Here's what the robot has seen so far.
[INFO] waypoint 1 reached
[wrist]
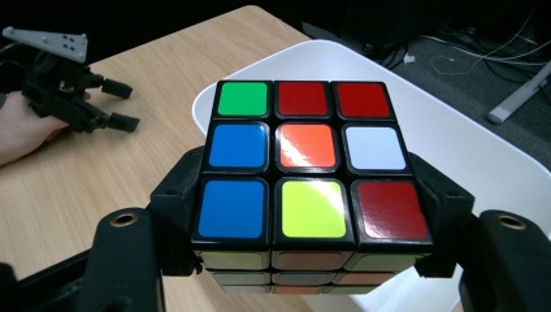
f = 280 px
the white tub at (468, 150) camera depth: 24.8 centimeters
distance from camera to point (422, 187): 7.8 centimeters
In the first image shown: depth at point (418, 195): 7.8 centimeters
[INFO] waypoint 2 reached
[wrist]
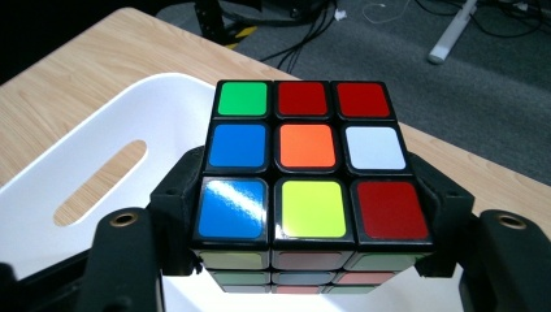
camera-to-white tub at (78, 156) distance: 18.9 centimeters
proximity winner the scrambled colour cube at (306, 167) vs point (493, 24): the scrambled colour cube at (306, 167)
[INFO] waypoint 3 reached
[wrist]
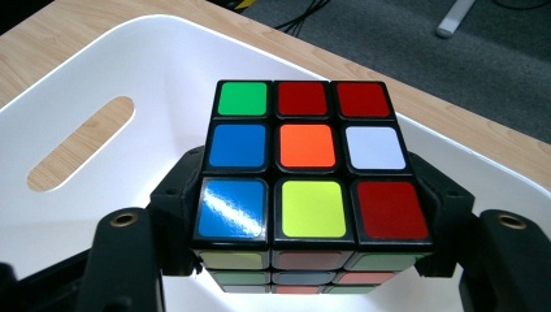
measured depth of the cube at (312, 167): 8.3 centimeters
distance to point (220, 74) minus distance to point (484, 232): 12.5 centimeters
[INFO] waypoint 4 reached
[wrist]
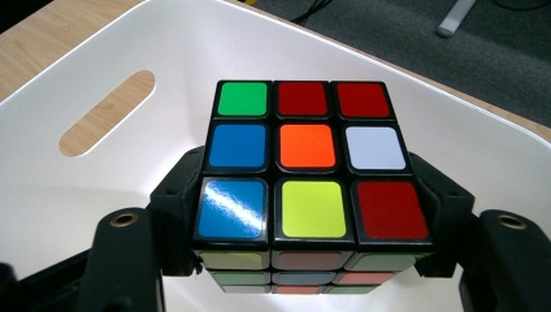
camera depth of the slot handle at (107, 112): 33.2 centimeters
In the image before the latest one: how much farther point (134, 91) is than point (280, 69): 4.8 centimeters
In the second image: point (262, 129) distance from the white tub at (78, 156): 16.2 centimeters
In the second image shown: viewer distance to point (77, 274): 6.7 centimeters
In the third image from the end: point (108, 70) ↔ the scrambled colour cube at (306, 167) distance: 45.6 centimeters
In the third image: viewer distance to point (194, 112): 23.9 centimeters
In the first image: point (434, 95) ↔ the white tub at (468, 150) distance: 138.7 centimeters
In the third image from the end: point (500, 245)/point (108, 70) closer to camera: point (500, 245)
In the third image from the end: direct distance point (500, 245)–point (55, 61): 58.4 centimeters
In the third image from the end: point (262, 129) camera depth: 9.1 centimeters
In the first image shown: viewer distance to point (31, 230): 32.8 centimeters
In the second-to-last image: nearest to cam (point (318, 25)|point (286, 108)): point (286, 108)
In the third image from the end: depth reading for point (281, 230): 7.2 centimeters
